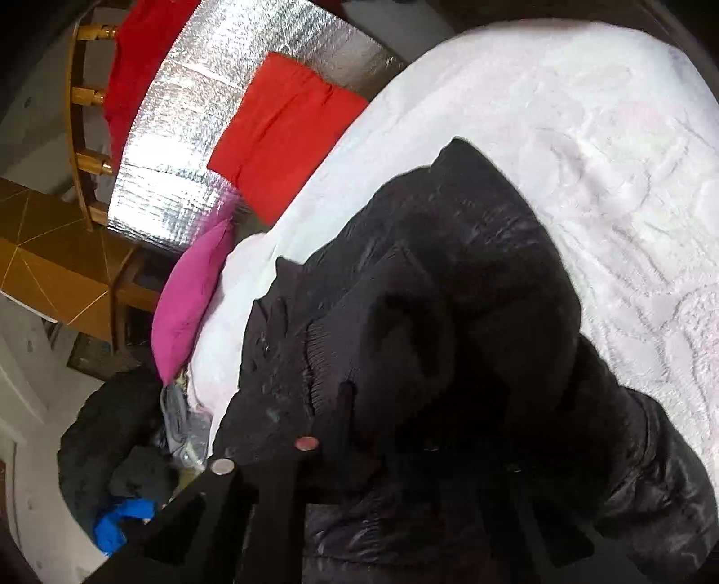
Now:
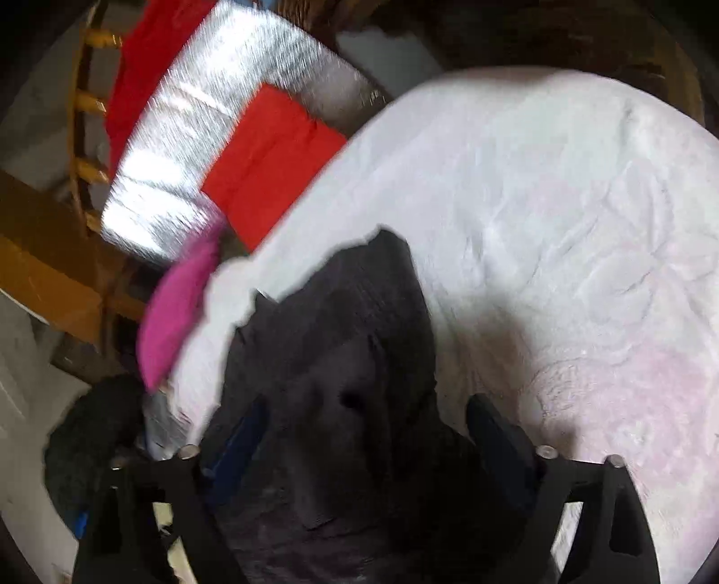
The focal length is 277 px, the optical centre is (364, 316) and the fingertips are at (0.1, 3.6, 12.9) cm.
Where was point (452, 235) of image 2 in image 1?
[538, 153]
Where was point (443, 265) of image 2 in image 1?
[536, 186]
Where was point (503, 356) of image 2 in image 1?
[636, 287]
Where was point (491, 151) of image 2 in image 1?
[555, 78]
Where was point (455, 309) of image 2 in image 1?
[564, 234]
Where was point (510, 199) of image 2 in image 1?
[595, 117]
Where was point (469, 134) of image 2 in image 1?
[523, 67]
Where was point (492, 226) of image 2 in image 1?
[585, 144]
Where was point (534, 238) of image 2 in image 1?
[636, 156]
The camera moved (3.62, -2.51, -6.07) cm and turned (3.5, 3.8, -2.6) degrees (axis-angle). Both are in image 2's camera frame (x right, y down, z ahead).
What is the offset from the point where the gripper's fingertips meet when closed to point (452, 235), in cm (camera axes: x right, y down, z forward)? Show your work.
Same point in image 1: (538, 153)
Lens distortion: too large to triangulate
Depth by eye ≈ 19.9 cm
Right of the camera ≈ 6.8 cm
Down from the camera ≈ -6.2 cm
From the fingertips = (right, down, depth) - fingertips = (6.8, -6.2, 19.9) - (0.1, 3.6, 12.9) = (6.7, -9.8, 7.0) cm
Would the fingertips close on that exact spot? no
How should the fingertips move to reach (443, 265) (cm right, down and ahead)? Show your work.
Same point in image 1: (536, 186)
Lens distortion: too large to triangulate
Depth by eye ≈ 19.6 cm
Right of the camera ≈ 5.8 cm
Down from the camera ≈ -3.7 cm
From the fingertips = (right, down, depth) - fingertips = (5.8, -3.7, 19.6) - (0.1, 3.6, 12.9) = (5.7, -7.3, 6.7) cm
Would the fingertips close on that exact spot? no
